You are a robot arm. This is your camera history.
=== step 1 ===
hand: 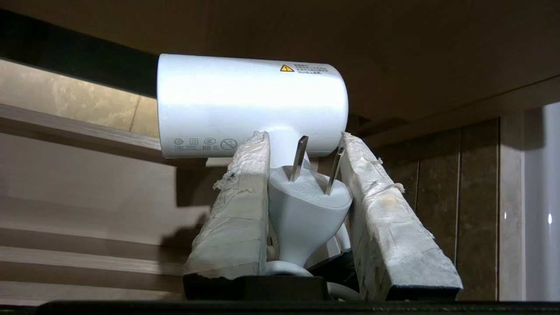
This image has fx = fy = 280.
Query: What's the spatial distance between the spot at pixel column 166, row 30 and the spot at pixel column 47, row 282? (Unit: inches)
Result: 12.4 inches.
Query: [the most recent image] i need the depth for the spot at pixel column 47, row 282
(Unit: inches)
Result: 12.2 inches.
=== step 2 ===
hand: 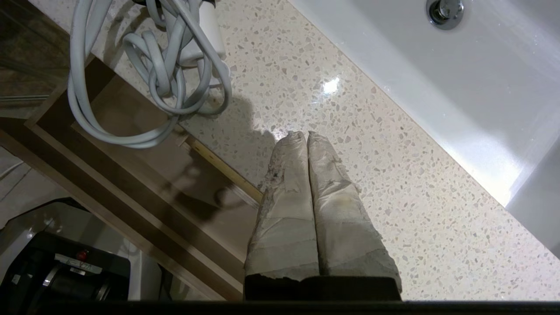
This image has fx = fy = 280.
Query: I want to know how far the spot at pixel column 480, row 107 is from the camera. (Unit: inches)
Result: 15.9 inches.
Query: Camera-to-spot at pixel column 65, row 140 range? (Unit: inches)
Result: 24.9 inches.
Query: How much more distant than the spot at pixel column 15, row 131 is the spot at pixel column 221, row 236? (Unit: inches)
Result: 9.6 inches.
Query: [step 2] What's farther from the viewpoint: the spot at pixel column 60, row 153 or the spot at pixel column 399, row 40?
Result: The spot at pixel column 60, row 153.
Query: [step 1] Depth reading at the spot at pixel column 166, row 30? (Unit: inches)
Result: 12.2 inches.
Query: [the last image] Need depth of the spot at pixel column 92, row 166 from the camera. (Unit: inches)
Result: 24.9 inches.
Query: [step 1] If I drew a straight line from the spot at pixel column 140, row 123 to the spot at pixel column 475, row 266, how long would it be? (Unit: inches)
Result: 24.4 inches.
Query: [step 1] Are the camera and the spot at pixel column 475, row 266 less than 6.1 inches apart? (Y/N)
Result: N.
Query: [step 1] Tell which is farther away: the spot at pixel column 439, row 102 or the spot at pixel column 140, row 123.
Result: The spot at pixel column 140, row 123.
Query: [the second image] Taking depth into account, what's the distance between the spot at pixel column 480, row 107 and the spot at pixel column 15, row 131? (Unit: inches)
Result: 33.0 inches.
